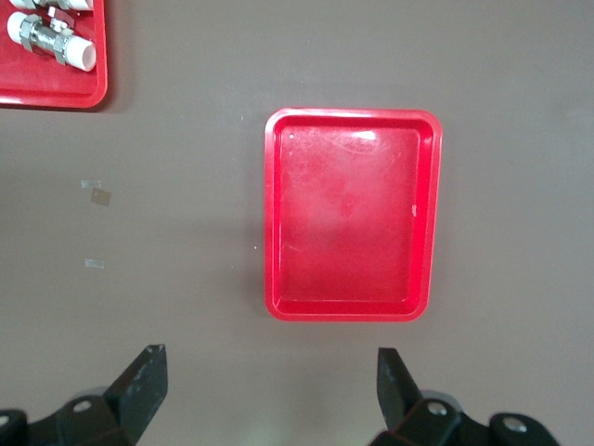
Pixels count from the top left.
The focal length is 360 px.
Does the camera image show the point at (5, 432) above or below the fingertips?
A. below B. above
A
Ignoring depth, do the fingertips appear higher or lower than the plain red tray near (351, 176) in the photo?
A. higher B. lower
B
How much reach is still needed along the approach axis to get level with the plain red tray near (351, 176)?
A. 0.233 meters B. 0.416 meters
B
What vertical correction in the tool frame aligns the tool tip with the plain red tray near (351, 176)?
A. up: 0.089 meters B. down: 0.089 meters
A
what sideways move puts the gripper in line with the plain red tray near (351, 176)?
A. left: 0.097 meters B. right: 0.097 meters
B
